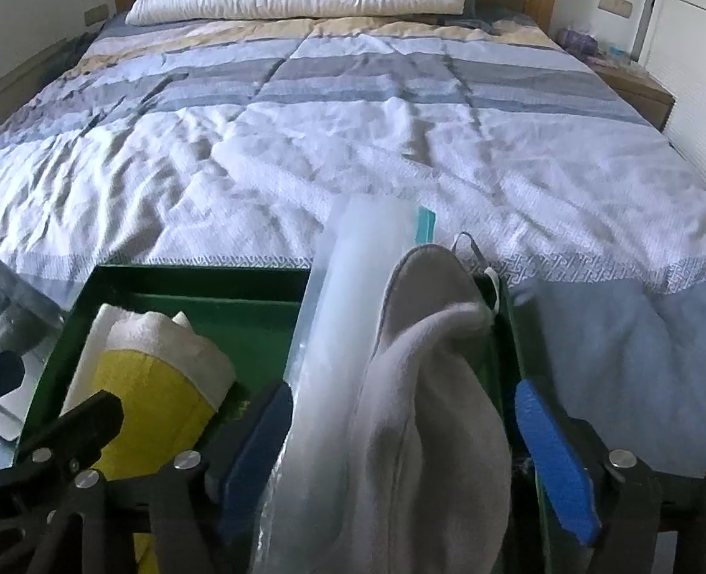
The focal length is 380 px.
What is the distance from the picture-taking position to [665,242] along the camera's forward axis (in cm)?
27.0

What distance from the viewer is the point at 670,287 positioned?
0.24 meters

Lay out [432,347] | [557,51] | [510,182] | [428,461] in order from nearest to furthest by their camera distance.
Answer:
[428,461] → [432,347] → [510,182] → [557,51]

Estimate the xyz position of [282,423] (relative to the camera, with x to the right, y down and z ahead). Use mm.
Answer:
(-20, 37, 101)

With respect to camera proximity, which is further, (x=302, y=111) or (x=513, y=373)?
(x=302, y=111)

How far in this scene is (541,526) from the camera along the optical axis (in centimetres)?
13.0

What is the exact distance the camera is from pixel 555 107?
469 mm

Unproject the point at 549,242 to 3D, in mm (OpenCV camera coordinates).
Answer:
(149, -34, 271)

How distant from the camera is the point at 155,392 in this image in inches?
6.55

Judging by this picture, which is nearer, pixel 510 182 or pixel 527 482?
pixel 527 482

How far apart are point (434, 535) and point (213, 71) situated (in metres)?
0.80

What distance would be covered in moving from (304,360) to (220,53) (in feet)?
2.80

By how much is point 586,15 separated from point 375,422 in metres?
1.75

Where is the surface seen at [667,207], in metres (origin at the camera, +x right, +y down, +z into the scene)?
(0.325, -0.085, 0.303)

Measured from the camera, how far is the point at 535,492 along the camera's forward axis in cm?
14.2

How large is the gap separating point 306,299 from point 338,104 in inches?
13.85

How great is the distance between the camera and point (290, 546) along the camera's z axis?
0.455ft

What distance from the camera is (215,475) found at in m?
0.07

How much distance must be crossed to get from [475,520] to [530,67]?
76.2cm

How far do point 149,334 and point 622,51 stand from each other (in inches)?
74.05

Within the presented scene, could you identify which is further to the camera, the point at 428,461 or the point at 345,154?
the point at 345,154

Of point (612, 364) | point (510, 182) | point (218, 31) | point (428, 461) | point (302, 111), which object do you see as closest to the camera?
point (428, 461)

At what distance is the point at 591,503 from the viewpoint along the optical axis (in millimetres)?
56
